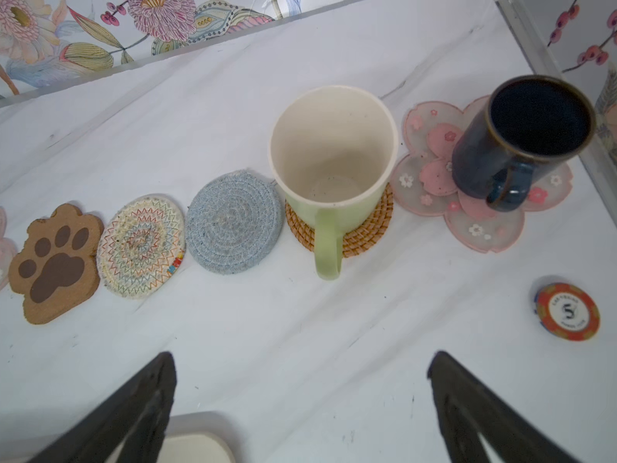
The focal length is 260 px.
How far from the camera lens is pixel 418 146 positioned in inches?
10.50

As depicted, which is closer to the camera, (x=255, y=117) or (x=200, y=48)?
(x=255, y=117)

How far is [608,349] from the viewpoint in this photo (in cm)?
20.9

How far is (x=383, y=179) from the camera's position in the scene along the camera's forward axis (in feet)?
0.49

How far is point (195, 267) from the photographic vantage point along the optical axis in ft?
0.89

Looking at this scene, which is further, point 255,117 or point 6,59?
point 6,59

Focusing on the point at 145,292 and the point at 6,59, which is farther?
the point at 6,59

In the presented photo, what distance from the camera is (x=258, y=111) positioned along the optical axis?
1.010 feet

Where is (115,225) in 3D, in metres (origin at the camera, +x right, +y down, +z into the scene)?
(-0.220, -0.006, 0.288)

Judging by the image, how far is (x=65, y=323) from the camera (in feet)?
0.90

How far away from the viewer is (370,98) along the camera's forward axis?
0.17m

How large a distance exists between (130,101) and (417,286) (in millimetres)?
417

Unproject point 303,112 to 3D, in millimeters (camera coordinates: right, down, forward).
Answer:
(-4, -79, 180)

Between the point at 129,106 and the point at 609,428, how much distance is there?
0.56 metres

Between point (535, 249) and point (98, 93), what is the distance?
1.806ft

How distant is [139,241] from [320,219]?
227 mm

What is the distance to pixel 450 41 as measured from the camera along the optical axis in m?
0.30
